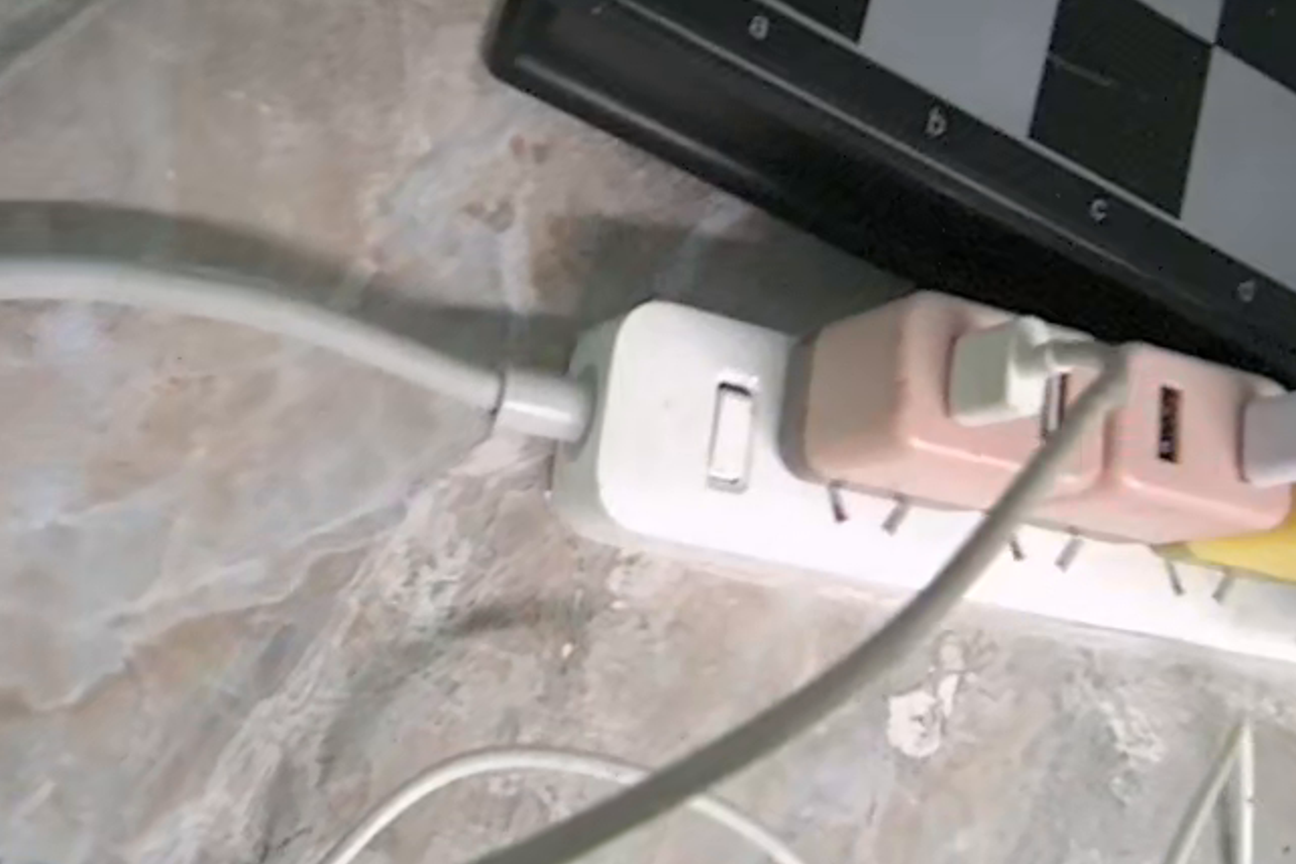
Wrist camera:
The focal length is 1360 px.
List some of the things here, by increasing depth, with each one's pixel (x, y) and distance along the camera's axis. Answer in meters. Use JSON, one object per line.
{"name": "pink plug adapter", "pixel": [877, 416], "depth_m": 0.229}
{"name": "pink plug adapter", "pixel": [1171, 471], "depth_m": 0.235}

